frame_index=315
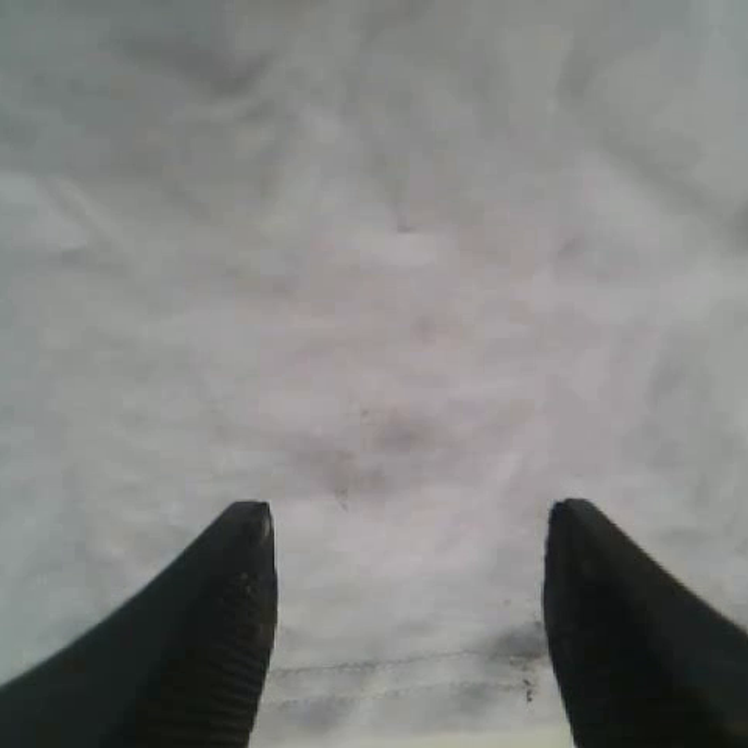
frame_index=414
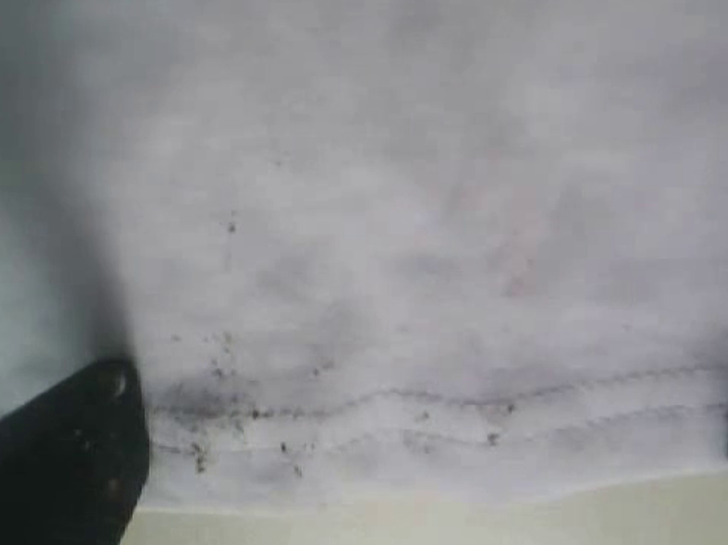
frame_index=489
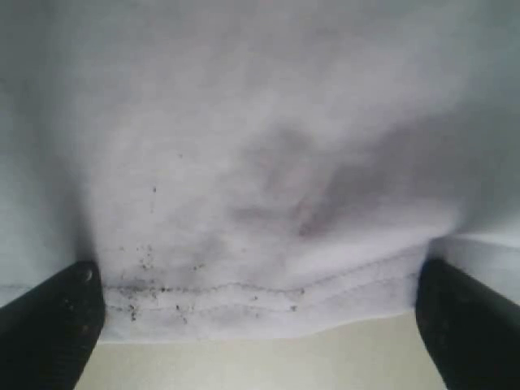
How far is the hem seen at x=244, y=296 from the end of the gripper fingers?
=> 7 mm.
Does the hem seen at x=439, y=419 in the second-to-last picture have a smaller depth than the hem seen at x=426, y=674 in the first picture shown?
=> Yes.
